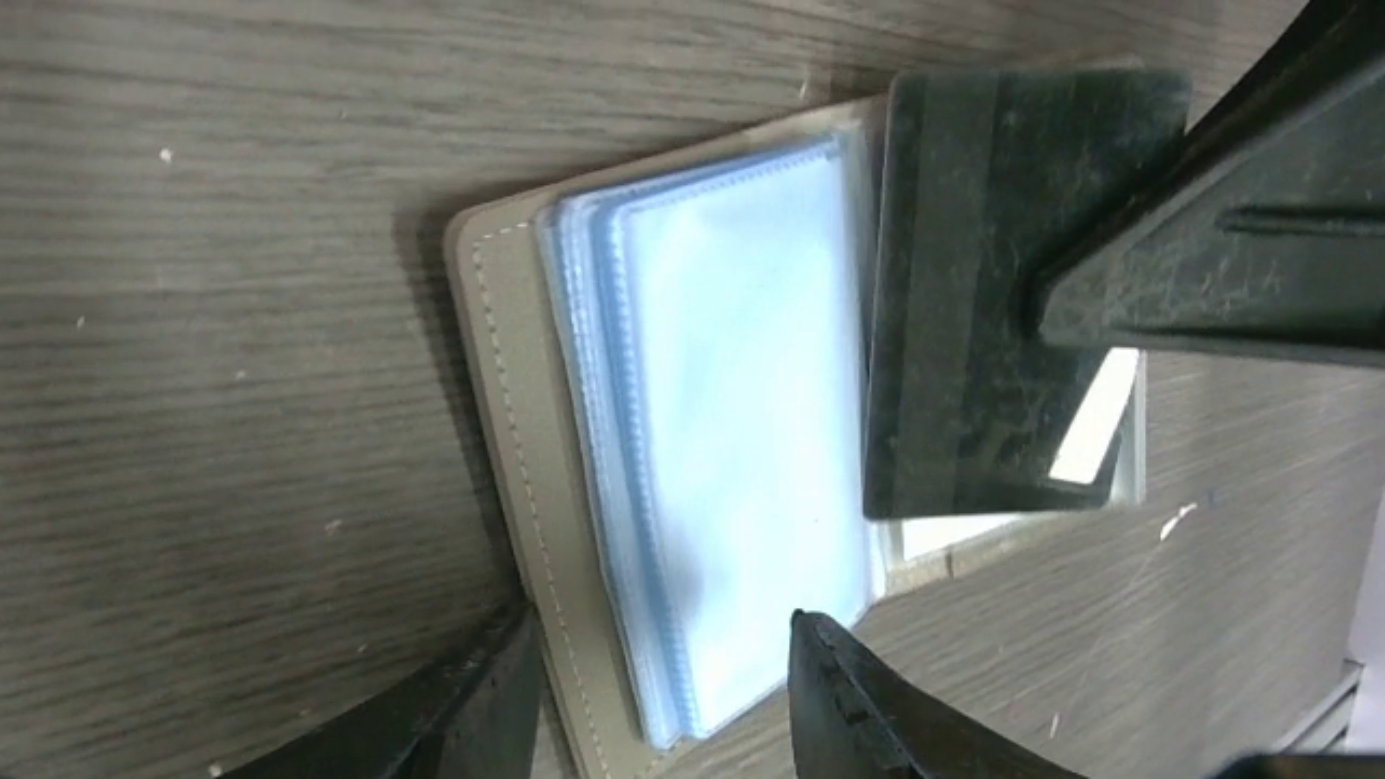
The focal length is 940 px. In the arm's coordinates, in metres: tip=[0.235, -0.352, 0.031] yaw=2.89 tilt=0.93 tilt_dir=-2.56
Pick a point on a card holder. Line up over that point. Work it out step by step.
Card holder: pixel (710, 471)
Where the gripper would land: (617, 614)
Gap right in the image ≈ 0.017 m
Gap up in the image ≈ 0.023 m
Image right, in the arm's axes = (cos(yaw), sin(yaw)) = (cos(2.89), sin(2.89)) = (-0.969, 0.249)
Image up, in the arm's axes = (-sin(yaw), cos(yaw)) = (-0.249, -0.969)
Move = gap right × image right + gap up × image up = 0.017 × (-0.969, 0.249) + 0.023 × (-0.249, -0.969) = (-0.022, -0.018) m
Target = tip + move = (0.235, -0.352) + (-0.022, -0.018) = (0.213, -0.370) m
Length of the move = √((-0.022)² + (-0.018)²) = 0.028 m
Lined up before the move (within 0.02 m)? 0.028 ≥ 0.02, so no
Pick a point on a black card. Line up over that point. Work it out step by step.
Black card: pixel (1002, 298)
Where the gripper would land: (617, 614)
Gap right in the image ≈ 0.074 m
Gap up in the image ≈ 0.051 m
Image right, in the arm's axes = (cos(yaw), sin(yaw)) = (cos(2.89), sin(2.89)) = (-0.969, 0.249)
Image up, in the arm's axes = (-sin(yaw), cos(yaw)) = (-0.249, -0.969)
Move = gap right × image right + gap up × image up = 0.074 × (-0.969, 0.249) + 0.051 × (-0.249, -0.969) = (-0.084, -0.031) m
Target = tip + move = (0.235, -0.352) + (-0.084, -0.031) = (0.151, -0.383) m
Length of the move = √((-0.084)² + (-0.031)²) = 0.090 m
Lined up before the move (within 0.02 m)? 0.090 ≥ 0.02, so no
